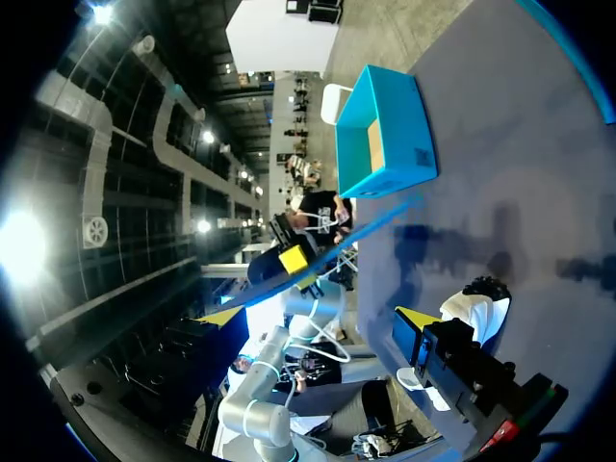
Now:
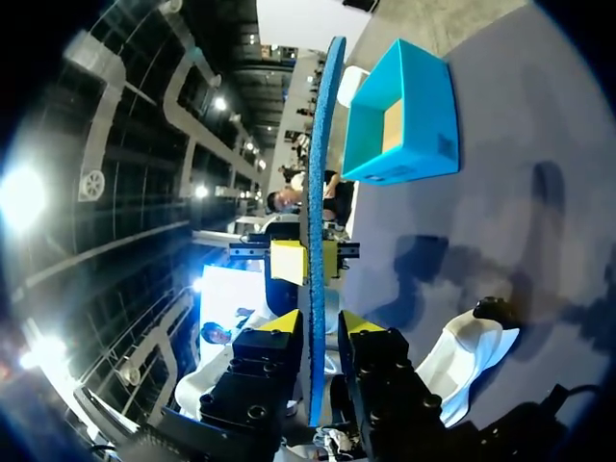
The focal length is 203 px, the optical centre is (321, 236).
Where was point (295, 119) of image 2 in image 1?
[284, 141]
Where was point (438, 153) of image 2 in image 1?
[417, 165]
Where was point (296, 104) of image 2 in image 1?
[282, 126]
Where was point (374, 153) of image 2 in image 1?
[365, 171]
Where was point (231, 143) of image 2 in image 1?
[225, 174]
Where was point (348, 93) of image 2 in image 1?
[331, 111]
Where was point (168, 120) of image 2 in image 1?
[160, 160]
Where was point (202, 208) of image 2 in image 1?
[207, 242]
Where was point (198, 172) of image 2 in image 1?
[198, 207]
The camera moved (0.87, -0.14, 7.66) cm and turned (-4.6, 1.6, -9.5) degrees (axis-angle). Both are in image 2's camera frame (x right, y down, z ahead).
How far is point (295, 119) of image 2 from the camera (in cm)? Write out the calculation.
In image 1: (284, 141)
Lens distortion: too large to triangulate
Depth by eye: about 675.0 cm
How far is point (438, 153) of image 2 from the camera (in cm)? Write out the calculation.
In image 1: (417, 165)
Lens distortion: too large to triangulate
Depth by eye: about 29.7 cm
